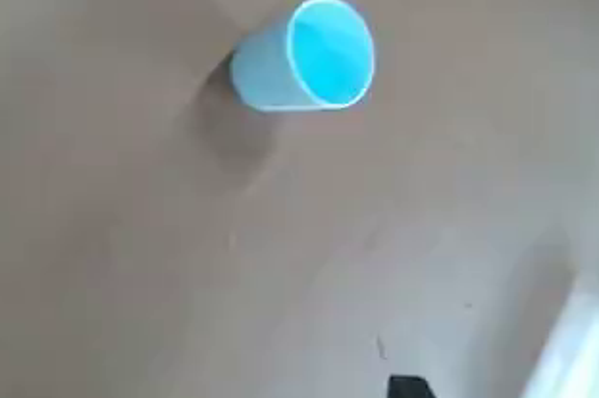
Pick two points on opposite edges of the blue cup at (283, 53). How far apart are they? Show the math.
Real size ≈ 10.1 cm
Opposite edges: (234, 53), (374, 53)
Apparent size = 374 - 234 = 140 px
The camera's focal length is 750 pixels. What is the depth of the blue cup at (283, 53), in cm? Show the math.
Depth = focal length × real size / apparent size = 750 × 10.1 / 140 = 54.1 cm
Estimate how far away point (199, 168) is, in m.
0.54
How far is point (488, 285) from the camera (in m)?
0.70
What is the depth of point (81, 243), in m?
0.48
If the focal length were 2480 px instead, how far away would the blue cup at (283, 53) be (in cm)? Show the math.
Depth = focal length × real size / apparent size = 2480 × 10.1 / 140 = 178.9 cm
